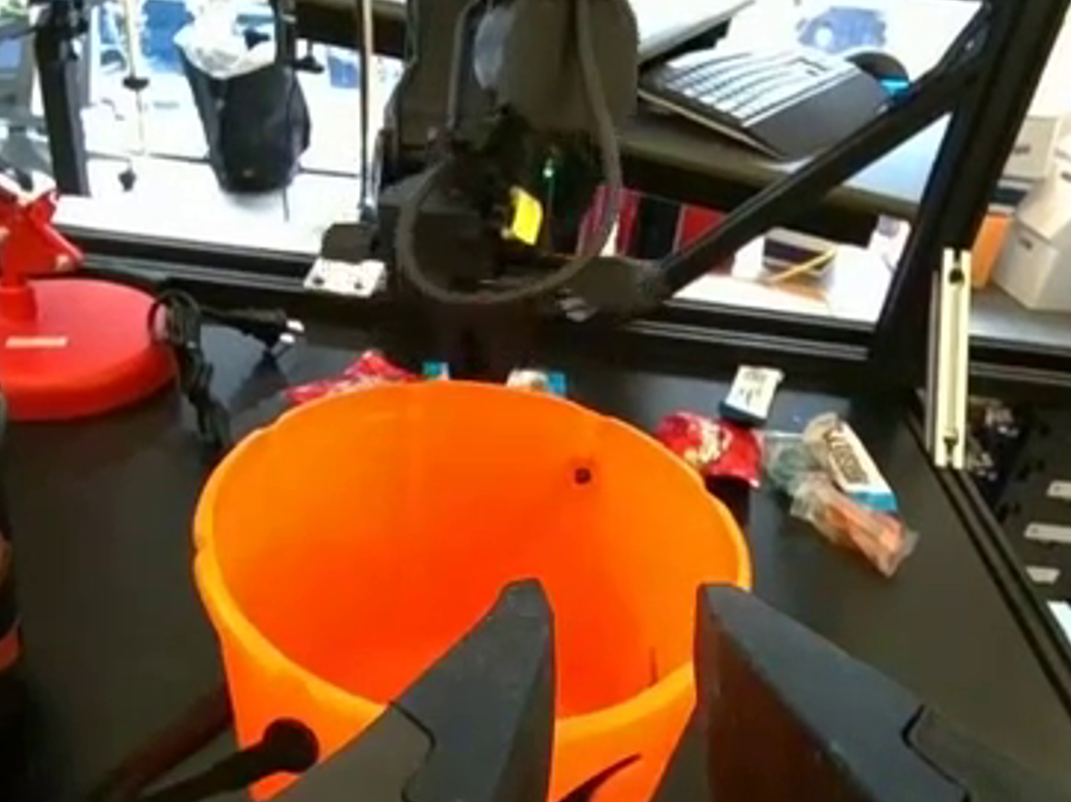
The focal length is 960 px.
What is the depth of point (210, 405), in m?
0.57
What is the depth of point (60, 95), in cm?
207.6
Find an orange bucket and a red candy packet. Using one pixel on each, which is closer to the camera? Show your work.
Orange bucket: at (420, 490), depth ≈ 38.1 cm
Red candy packet: at (715, 443), depth ≈ 60.0 cm
Compare the depths: 38.1 < 60.0
Closer: orange bucket
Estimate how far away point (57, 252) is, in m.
0.57
